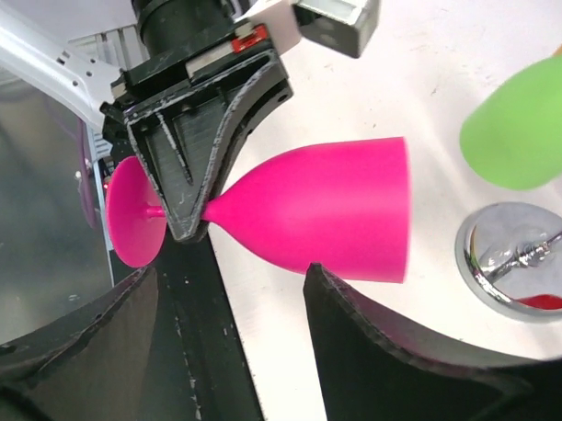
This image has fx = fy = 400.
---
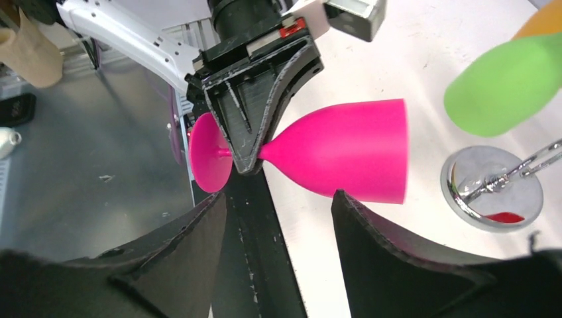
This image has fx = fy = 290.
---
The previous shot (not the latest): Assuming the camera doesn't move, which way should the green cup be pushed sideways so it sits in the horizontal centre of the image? left
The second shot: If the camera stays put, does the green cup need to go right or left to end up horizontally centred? left
